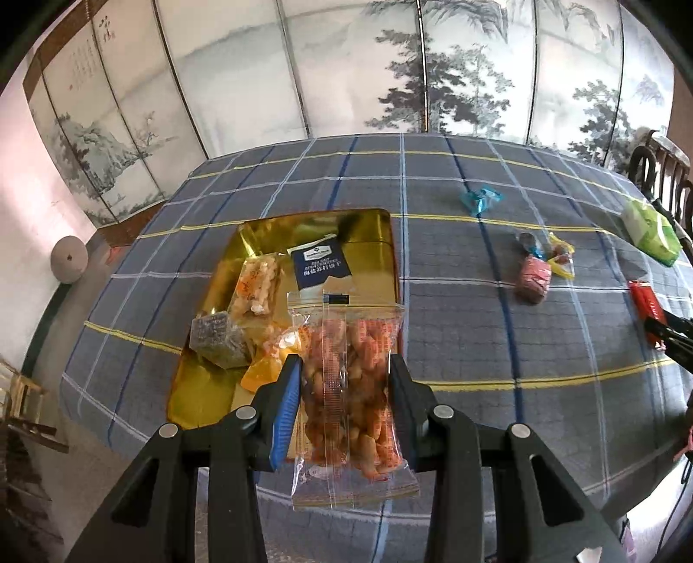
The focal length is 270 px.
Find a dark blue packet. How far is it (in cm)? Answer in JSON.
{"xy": [321, 265], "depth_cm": 27.1}
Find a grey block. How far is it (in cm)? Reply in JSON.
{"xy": [219, 340], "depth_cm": 18.5}
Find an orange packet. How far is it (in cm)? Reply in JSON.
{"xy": [271, 368], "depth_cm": 19.3}
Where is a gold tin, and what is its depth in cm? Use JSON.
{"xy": [377, 243], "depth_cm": 29.4}
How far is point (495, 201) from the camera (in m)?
0.337
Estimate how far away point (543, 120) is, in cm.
73.1
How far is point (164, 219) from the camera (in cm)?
45.4
